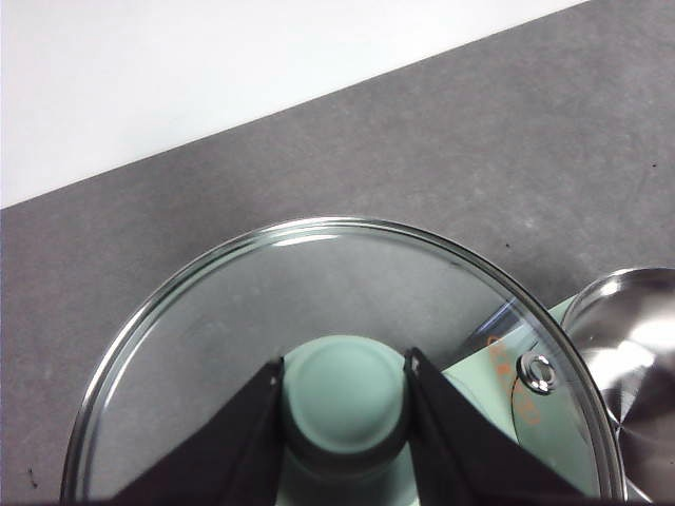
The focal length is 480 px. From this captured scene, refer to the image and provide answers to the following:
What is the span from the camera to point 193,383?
0.149 m

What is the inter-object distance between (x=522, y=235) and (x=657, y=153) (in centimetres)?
22.0

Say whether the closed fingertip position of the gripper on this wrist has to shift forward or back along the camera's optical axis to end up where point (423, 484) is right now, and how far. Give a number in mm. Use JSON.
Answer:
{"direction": "back", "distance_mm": 21}

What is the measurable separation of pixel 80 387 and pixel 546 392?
379mm

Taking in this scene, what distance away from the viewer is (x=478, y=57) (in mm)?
652

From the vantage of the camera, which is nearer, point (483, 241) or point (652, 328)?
point (652, 328)

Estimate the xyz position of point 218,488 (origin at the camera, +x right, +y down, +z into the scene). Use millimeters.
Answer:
(-19, 35, 72)

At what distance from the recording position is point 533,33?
686mm

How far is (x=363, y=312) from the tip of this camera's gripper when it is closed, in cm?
5.3

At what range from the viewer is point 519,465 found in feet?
0.238

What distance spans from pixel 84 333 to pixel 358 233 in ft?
1.141

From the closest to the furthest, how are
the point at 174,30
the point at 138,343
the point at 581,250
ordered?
1. the point at 138,343
2. the point at 174,30
3. the point at 581,250

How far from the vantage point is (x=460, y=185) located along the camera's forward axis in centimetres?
52.8

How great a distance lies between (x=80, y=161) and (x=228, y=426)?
0.500m

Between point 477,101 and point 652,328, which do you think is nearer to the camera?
point 652,328

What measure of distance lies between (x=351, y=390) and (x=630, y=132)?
0.614 m

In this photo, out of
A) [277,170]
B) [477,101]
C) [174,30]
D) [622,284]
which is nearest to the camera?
[622,284]

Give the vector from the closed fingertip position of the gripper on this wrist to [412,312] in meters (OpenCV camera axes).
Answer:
(0.022, -0.009, 0.042)

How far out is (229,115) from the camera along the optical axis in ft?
1.808

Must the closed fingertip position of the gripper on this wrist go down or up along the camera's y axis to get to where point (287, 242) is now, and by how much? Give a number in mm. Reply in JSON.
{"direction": "up", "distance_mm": 33}

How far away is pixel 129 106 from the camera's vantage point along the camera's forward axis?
47.9 cm

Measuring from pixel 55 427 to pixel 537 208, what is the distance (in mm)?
491

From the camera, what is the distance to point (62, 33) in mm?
396

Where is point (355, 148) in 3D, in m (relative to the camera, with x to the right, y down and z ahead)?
(0.012, -0.122, 0.555)

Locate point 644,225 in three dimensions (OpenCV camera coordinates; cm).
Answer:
(31.5, -3.0, 50.7)

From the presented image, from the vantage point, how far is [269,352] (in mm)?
162

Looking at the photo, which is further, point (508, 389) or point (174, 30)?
point (174, 30)
